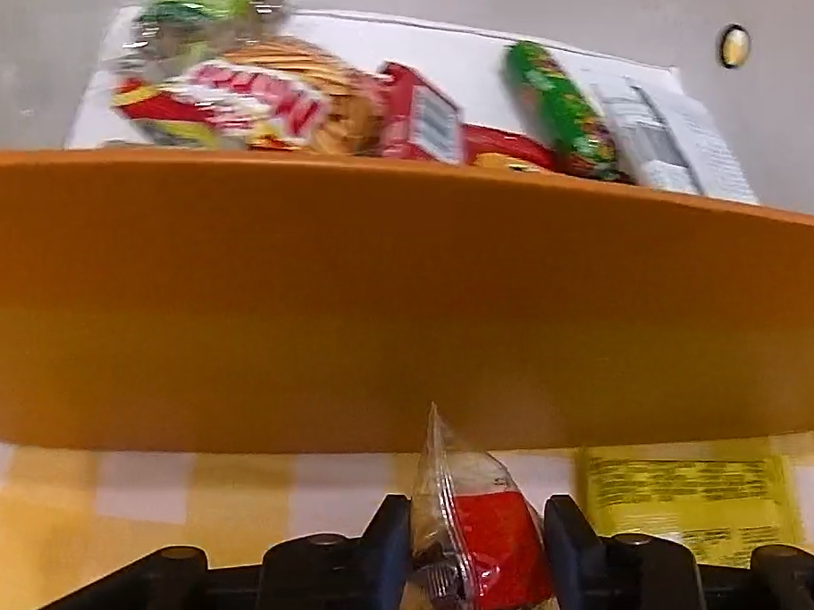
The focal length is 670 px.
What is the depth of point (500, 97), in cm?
28.0
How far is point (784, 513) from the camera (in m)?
0.20
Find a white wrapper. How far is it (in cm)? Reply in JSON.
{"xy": [671, 142], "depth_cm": 23.2}
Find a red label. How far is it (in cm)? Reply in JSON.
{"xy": [488, 553], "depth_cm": 13.3}
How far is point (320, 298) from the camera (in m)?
0.11
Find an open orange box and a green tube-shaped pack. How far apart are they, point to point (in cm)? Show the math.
Open orange box: pixel (394, 312), depth ≈ 12.0 cm
Green tube-shaped pack: pixel (559, 111), depth ≈ 24.9 cm
Offset in the image plane ≈ 9.9 cm
Depth offset = 24.9 − 12.0 = 12.9 cm
Straight-line distance = √(offset in the image plane² + depth offset²) = √(9.9² + 12.9²) = 16.3 cm
